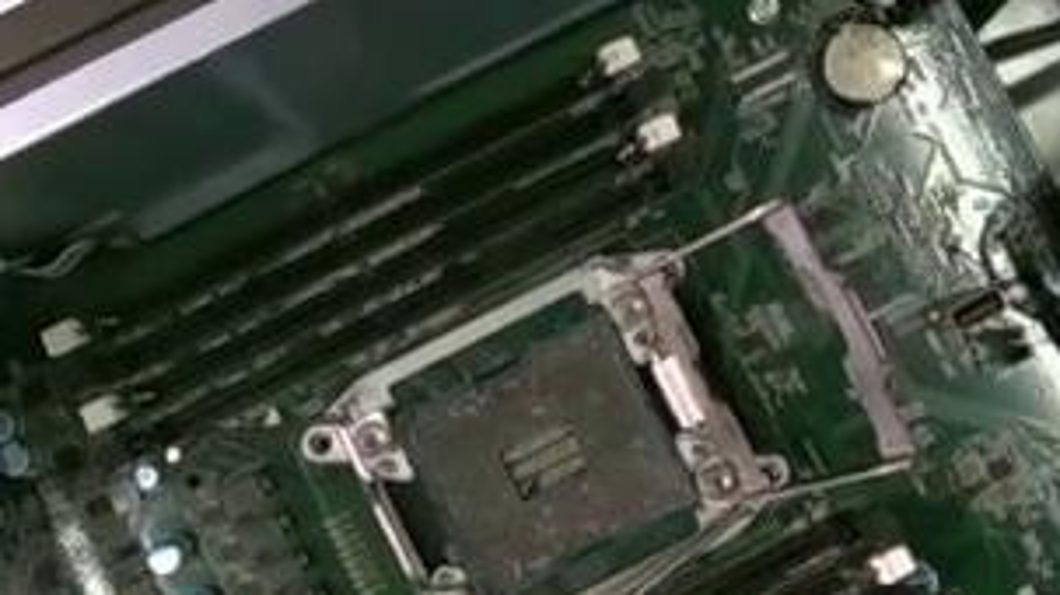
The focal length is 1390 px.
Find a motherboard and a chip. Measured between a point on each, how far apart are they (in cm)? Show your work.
Motherboard: at (697, 309), depth: about 34.1 cm
Chip: at (543, 460), depth: about 33.7 cm
Offset in the image plane: about 5.2 cm
Depth offset = 34.1 - 33.7 = 0.4 cm
Total distance = sqrt(offset in the image plane^2 + depth offset^2) = sqrt(5.2^2 + 0.4^2) = 5.2 cm
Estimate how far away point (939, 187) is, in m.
0.342
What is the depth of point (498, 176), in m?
0.341
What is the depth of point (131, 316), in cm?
33.8
